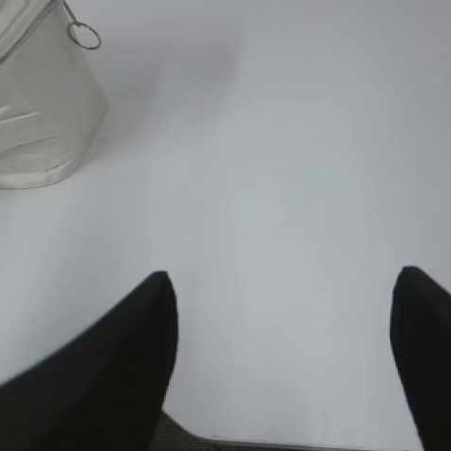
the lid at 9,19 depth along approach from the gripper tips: 10 inches
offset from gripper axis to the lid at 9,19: left 7 inches; up 2 inches
